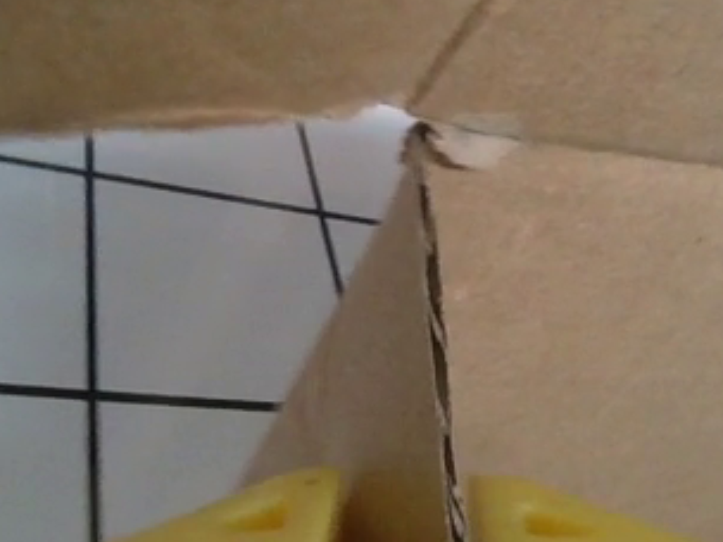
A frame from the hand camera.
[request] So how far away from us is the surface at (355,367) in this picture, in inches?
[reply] 4.3 in
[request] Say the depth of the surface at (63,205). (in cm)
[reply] 35.1 cm
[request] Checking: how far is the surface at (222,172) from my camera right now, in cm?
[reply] 40.1 cm
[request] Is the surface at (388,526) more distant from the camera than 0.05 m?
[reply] Yes
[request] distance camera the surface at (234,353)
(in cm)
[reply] 34.2 cm
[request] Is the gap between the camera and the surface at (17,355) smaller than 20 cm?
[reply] No
